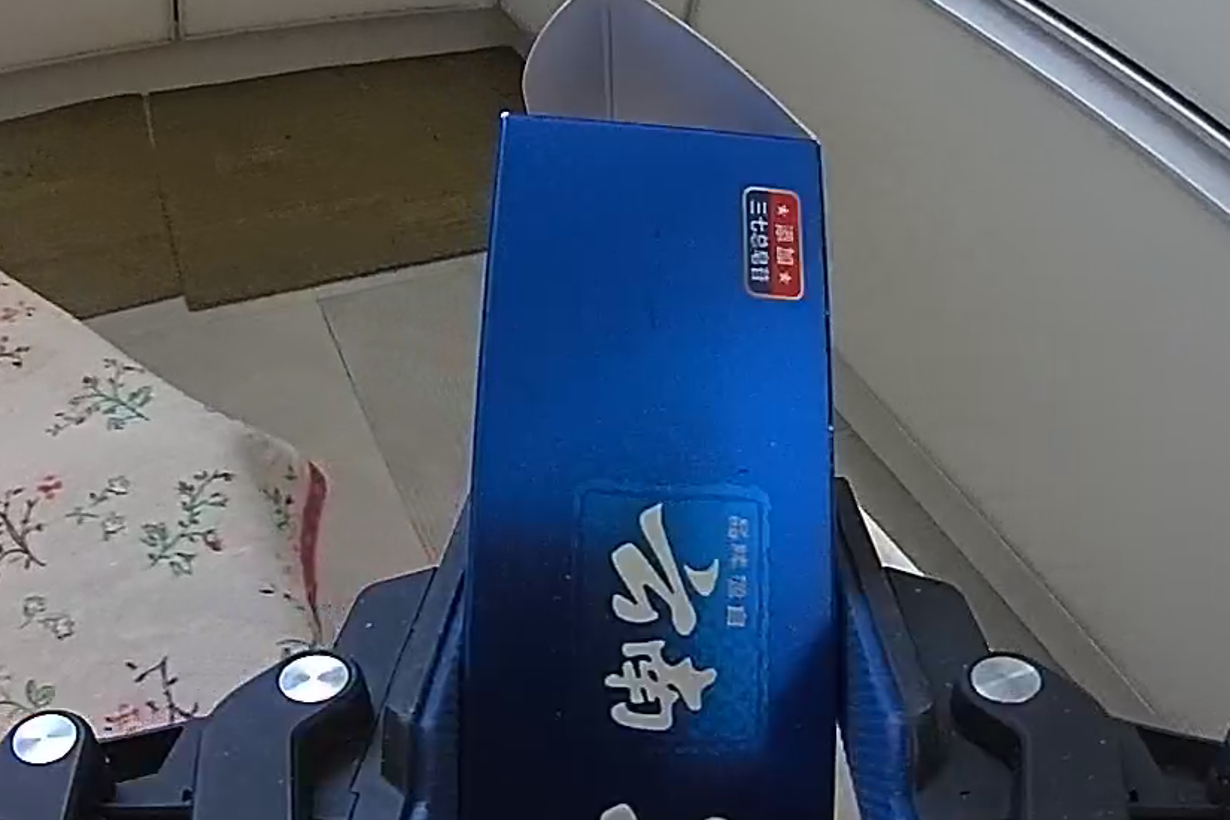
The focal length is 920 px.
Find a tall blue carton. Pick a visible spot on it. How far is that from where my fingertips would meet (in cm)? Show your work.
Where the fingertips would meet: at (663, 520), depth ≈ 13.1 cm
Tall blue carton: at (653, 656), depth ≈ 8.9 cm
Forward = object depth - fingertip depth = 8.9 - 13.1 = -4.2 cm
Right of the fingertips ≈ -0.1 cm
Down from the fingertips ≈ 0.4 cm
Total distance = √(forward² + right² + down²) = √((-4.2)² + (-0.1)² + 0.4²) = 4.2 cm
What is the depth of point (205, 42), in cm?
93.8
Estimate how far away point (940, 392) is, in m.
0.625
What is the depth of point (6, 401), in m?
0.320
